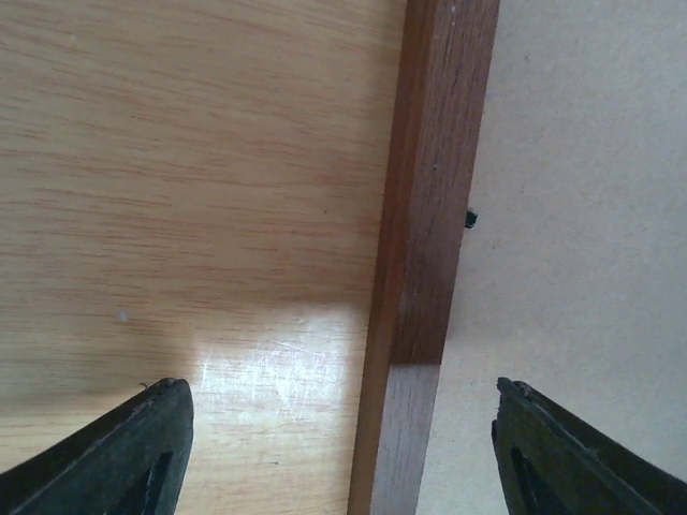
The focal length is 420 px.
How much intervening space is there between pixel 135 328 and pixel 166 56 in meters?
0.061

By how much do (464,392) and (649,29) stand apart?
0.112 metres

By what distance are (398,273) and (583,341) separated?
7.5cm

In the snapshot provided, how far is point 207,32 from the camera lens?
0.285ft

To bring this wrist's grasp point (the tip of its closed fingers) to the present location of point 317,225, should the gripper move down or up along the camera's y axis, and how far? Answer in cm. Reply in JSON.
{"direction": "up", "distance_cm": 4.1}

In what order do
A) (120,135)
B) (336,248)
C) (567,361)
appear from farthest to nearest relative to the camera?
(567,361), (336,248), (120,135)

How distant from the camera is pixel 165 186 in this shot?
0.092m

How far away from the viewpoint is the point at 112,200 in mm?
90

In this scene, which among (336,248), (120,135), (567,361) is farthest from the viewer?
(567,361)

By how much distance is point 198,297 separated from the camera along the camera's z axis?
101 millimetres

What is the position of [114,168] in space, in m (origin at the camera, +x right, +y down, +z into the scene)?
(-0.048, -0.018, 0.089)

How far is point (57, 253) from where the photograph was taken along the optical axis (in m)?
0.090

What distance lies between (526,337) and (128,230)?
11.2 centimetres

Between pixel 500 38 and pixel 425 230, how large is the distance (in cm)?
5.1

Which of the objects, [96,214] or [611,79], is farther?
[611,79]

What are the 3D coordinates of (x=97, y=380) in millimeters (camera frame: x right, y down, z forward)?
(-58, 30, 99)

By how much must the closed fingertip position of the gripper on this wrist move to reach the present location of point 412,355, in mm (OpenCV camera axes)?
(18, -8, 12)

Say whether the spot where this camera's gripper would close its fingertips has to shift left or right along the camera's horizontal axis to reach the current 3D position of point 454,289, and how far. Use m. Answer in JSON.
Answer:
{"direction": "right", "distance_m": 0.031}

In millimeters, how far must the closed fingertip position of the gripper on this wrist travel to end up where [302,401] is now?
25

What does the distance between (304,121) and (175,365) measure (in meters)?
0.067

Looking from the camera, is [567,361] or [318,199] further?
[567,361]

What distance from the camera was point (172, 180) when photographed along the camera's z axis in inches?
3.64

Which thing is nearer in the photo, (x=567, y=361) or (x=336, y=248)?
(x=336, y=248)

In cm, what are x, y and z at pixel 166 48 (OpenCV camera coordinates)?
(-3.6, -4.2, 8.6)

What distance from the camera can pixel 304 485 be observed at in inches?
4.88

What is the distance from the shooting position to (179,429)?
95mm

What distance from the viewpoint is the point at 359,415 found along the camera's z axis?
12.2cm
